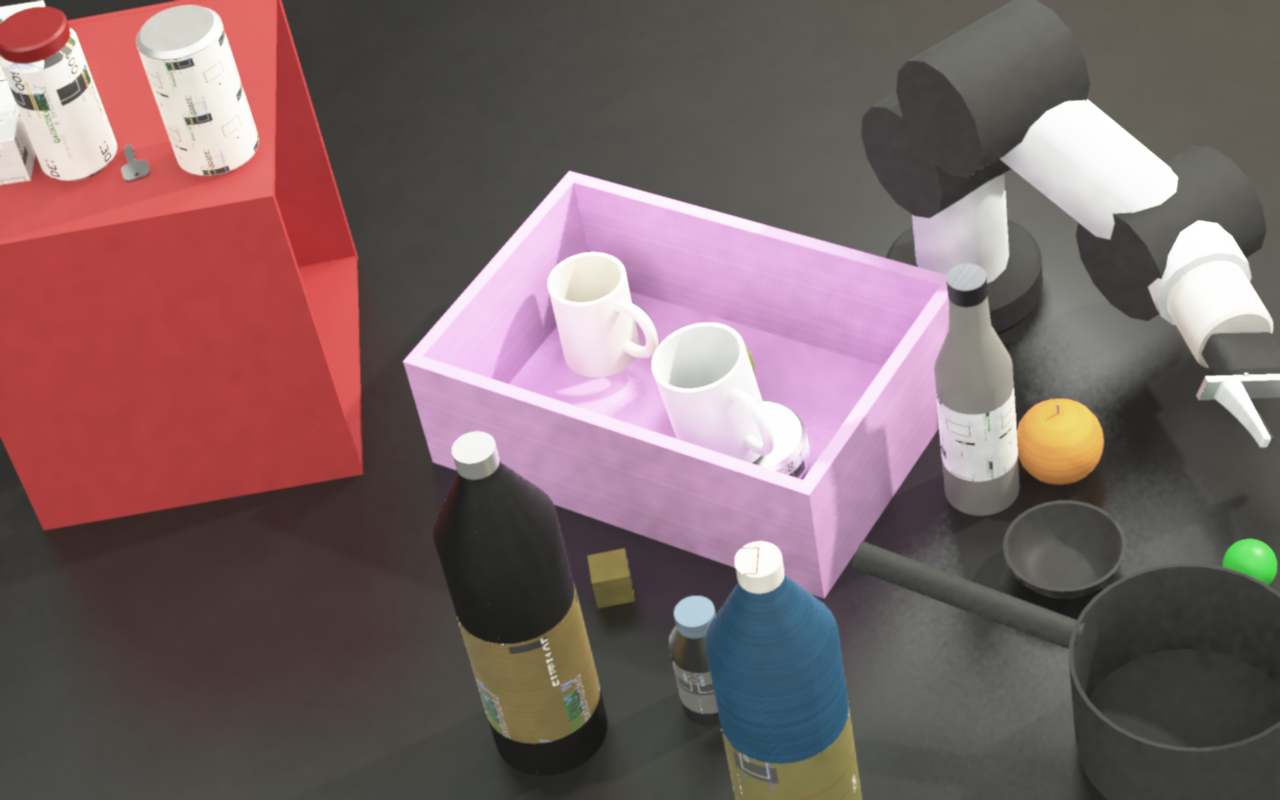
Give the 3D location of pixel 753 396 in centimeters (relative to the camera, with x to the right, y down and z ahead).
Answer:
(9.1, -0.3, 199.7)

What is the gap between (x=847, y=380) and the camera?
2.132m

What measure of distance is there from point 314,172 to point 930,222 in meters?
0.568

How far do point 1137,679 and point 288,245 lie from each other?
73.2 cm

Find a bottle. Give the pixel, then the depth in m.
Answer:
(780,687), 1.610 m

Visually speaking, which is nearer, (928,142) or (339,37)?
(928,142)

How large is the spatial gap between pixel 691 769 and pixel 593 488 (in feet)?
0.902

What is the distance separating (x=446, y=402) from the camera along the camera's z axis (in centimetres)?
206.4

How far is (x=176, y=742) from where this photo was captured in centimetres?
195.9

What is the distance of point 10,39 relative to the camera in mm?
1894

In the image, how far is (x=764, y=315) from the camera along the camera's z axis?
2.176 meters

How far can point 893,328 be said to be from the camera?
209.6 centimetres

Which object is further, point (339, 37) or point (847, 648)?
point (339, 37)

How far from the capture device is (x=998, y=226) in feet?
6.941

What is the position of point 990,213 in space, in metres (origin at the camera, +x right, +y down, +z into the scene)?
(0.294, -0.156, 2.096)

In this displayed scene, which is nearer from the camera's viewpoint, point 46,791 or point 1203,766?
point 1203,766

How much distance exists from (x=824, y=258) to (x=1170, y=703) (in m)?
0.481

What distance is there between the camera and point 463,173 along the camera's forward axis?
95.11 inches
